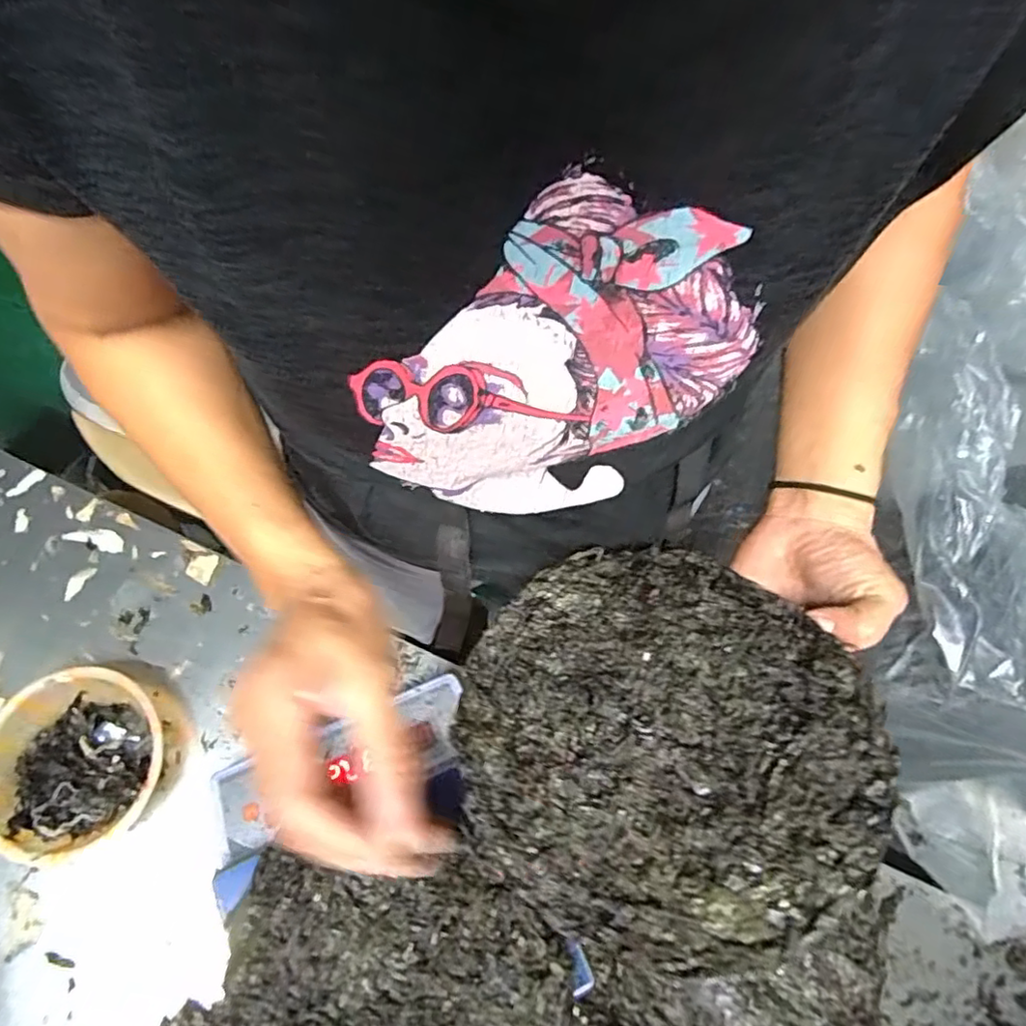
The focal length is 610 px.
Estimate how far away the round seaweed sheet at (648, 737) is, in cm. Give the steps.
Endpoints: (458, 759), (896, 759)
True size ≈ 23.1 cm
Size in the image = 896 - 458 = 438 px
Depth = focal length × true size / size in the image = 610 × 23.1 / 438 = 32.2 cm
